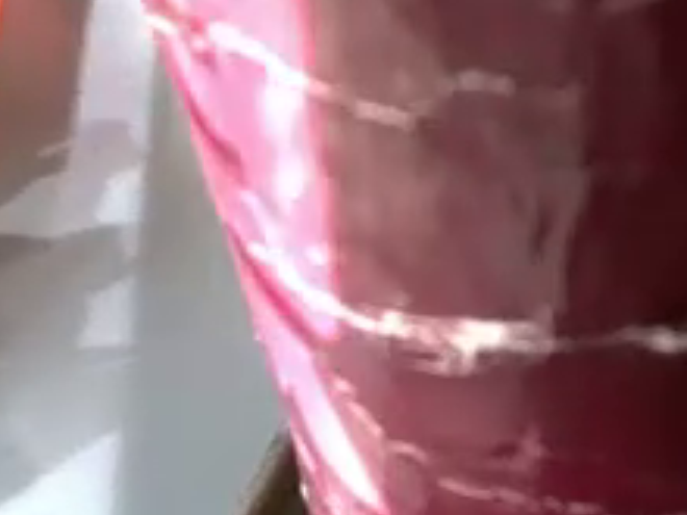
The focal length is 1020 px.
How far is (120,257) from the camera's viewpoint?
290 mm

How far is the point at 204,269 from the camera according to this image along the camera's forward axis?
279 millimetres

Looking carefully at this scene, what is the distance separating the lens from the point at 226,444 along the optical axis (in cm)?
23.4

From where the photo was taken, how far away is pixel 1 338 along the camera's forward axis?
27.6 centimetres

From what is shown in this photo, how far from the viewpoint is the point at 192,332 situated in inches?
10.35

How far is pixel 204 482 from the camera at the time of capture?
0.228 meters

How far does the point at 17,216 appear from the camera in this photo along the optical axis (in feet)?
1.027

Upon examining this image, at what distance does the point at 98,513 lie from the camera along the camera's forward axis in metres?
0.228
